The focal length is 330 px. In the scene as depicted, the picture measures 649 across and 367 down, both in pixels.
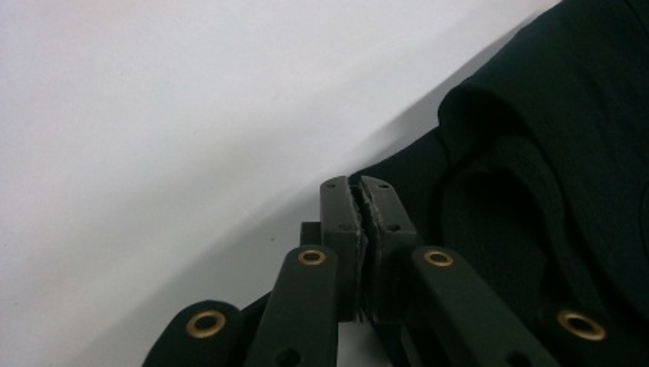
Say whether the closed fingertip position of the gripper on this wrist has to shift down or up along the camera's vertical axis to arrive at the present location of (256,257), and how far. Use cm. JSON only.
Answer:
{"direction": "down", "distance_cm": 2.5}

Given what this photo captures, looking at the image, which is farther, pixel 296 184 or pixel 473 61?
pixel 473 61

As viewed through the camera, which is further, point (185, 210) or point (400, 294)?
point (185, 210)

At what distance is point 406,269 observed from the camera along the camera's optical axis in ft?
0.241

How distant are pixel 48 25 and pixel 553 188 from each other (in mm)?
284

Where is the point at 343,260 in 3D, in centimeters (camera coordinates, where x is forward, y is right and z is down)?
(7.9, 0.5, 1.8)

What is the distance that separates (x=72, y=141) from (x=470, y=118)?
0.200 metres

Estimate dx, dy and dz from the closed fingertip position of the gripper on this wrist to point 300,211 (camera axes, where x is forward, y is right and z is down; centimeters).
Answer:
(4.3, -2.1, 0.6)

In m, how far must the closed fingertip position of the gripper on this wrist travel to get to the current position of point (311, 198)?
0.050

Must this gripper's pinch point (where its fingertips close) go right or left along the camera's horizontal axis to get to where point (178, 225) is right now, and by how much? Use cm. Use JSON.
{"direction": "left", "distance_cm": 7.4}

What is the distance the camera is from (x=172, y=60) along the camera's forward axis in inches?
7.33

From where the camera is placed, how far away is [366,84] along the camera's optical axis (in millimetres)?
201

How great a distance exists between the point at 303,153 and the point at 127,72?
0.105 m

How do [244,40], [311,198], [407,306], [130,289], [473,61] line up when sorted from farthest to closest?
[473,61], [244,40], [311,198], [130,289], [407,306]

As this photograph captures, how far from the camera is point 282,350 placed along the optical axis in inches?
1.92

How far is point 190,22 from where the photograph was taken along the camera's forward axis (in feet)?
0.662

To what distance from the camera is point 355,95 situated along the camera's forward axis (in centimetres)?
19.5

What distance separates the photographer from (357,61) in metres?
0.208

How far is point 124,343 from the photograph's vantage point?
0.402 feet

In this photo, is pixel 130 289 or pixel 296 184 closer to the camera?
pixel 130 289

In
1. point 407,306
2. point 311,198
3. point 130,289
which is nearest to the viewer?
point 407,306

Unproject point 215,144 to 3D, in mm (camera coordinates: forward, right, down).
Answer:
(166, -55, -20)

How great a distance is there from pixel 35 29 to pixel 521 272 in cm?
27.8

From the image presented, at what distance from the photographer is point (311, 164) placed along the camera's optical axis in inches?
6.67

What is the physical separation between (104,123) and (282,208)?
98 mm

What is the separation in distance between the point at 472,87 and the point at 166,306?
0.177m

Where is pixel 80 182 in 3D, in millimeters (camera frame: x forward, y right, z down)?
(147, -109, -1)
